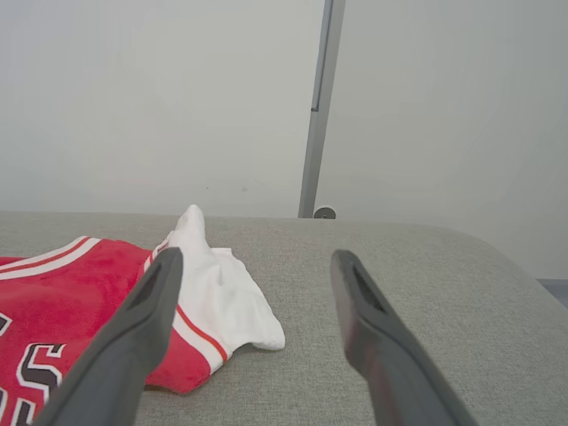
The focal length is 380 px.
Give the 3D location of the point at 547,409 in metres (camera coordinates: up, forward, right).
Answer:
(-0.128, 0.259, 0.171)

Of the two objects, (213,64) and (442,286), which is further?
(213,64)

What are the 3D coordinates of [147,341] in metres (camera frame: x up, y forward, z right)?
(-0.028, 0.081, -0.030)

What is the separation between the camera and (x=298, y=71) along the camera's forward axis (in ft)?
1.824

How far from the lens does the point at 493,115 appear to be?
2.176ft

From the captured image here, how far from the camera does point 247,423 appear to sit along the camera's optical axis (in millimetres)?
216

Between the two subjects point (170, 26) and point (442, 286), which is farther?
point (170, 26)

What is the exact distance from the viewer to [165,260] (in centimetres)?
9.9

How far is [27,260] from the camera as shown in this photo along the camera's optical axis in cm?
27.4

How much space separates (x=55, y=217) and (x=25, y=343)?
0.242 m

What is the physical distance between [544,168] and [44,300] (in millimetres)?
826

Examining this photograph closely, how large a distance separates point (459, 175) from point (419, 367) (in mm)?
716

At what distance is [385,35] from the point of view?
573mm

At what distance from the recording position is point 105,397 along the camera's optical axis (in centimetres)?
6.6

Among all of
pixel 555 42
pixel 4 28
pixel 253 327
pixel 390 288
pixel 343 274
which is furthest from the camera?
pixel 555 42

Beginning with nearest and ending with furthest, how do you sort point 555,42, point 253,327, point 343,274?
point 343,274
point 253,327
point 555,42

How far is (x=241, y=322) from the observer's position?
262mm

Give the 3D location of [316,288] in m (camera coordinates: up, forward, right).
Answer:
(-0.066, 0.332, 0.027)

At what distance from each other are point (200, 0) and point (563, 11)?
56.3 cm

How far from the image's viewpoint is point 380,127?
0.649 metres

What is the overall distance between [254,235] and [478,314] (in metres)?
0.217

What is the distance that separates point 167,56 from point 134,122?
115mm

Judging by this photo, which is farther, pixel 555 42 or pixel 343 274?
pixel 555 42
